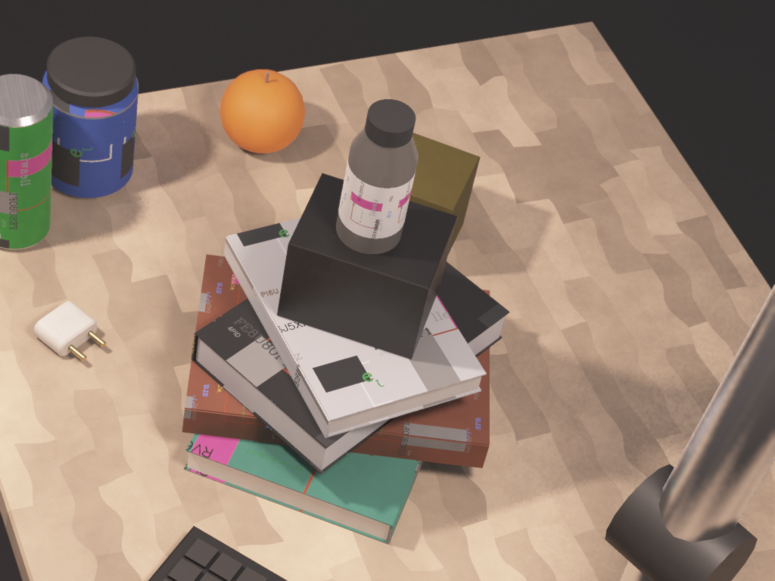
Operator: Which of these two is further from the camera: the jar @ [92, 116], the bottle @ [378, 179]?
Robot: the jar
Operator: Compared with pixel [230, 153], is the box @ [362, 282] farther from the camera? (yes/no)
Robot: no
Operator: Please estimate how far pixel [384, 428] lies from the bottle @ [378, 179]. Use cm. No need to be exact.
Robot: about 20 centimetres
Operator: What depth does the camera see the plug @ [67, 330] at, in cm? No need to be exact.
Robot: about 135 centimetres
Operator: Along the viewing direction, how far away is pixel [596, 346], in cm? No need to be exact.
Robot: about 143 centimetres
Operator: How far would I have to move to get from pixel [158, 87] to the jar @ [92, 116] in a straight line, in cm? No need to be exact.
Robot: about 128 centimetres
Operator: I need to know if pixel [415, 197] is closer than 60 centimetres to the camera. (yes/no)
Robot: no
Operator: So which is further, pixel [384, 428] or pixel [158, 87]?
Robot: pixel [158, 87]
